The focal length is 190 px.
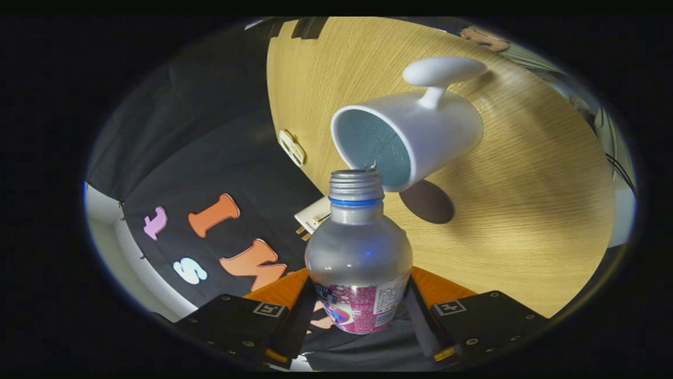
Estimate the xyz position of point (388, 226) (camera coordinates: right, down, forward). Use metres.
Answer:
(0.028, 0.023, 0.099)

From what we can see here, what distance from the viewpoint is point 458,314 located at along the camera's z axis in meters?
0.051

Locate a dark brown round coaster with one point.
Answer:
(427,201)

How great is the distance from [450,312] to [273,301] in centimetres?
9.0

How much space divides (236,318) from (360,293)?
0.066 m

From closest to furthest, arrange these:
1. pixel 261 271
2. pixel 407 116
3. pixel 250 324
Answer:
pixel 250 324
pixel 407 116
pixel 261 271

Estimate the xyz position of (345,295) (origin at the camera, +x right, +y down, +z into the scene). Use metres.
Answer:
(0.004, 0.066, 0.089)

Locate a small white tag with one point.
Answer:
[291, 147]

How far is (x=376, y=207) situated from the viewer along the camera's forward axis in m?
0.095

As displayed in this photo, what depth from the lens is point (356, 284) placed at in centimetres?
8.5

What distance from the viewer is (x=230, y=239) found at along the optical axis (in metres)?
0.622

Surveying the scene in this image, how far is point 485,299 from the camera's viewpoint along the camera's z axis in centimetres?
5.5

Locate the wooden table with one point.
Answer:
(528,206)

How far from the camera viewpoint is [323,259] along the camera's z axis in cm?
9.4

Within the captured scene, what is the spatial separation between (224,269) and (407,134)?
2.612ft

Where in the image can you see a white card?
(313, 216)

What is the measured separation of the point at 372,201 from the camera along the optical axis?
0.093m

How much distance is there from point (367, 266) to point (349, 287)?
0.017 m

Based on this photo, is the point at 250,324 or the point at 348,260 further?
the point at 348,260

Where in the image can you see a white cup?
(410, 139)

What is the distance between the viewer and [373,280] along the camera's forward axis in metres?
0.085

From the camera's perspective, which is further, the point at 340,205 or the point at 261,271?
the point at 261,271

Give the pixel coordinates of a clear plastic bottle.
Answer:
(357, 252)
